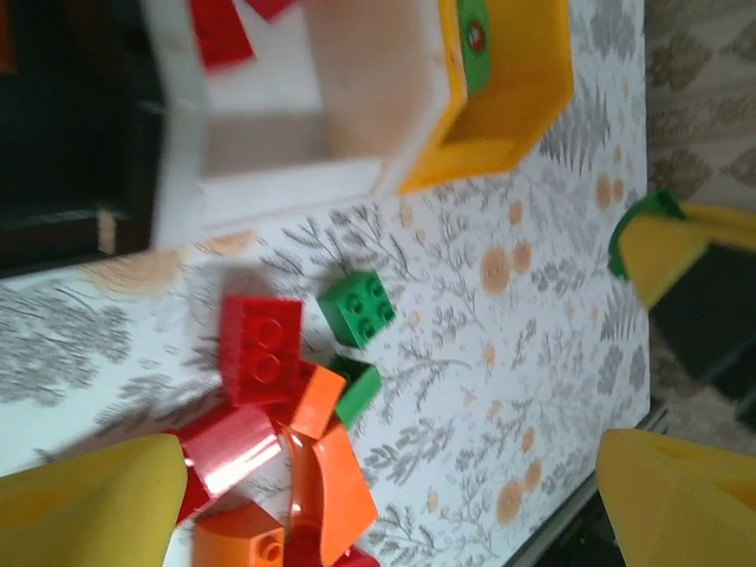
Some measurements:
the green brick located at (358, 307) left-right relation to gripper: left
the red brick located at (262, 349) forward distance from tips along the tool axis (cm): 10.5
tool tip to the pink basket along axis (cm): not in the image
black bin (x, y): (59, 142)
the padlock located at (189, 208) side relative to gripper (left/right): no padlock in this image
